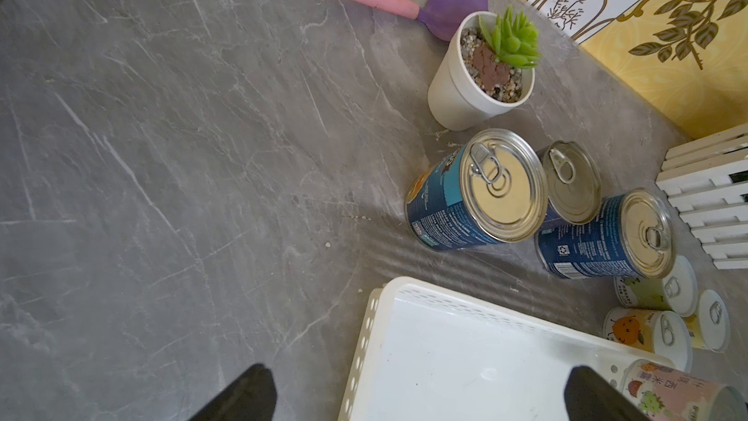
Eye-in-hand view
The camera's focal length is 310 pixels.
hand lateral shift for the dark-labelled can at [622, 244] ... right: 19.5 centimeters
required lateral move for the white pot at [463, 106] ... right
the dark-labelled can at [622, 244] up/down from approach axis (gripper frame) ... down: 7.0 centimeters
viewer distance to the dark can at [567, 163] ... 28.0 centimeters
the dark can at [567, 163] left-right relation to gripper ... right
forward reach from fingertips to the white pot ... 25.5 centimeters
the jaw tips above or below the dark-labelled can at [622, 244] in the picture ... below
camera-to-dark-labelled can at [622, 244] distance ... 28.8 centimeters
